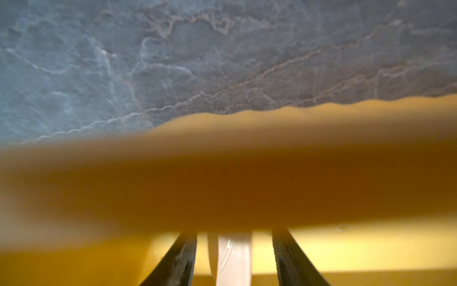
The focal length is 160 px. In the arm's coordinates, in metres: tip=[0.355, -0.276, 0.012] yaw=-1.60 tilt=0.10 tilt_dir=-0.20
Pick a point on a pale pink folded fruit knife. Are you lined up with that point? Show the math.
Pale pink folded fruit knife: pixel (233, 259)
Where the gripper would land: (231, 232)
Offset right in the image ≈ 0.001 m
Offset up in the image ≈ -0.012 m
Image right, in the arm's axes = (cos(yaw), sin(yaw)) = (cos(-1.60), sin(-1.60)) = (-0.029, -1.000)
Image up, in the arm's axes = (-sin(yaw), cos(yaw)) = (1.000, -0.029)
Move = offset right × image right + offset up × image up = 0.001 × (-0.029, -1.000) + (-0.012) × (1.000, -0.029) = (-0.012, -0.001) m
New position = tip + move = (0.355, -0.276) + (-0.012, -0.001) = (0.343, -0.277) m
Length of the move = √((-0.012)² + (-0.001)²) = 0.012 m
Lined up (within 0.02 m)? 0.012 < 0.02, so yes
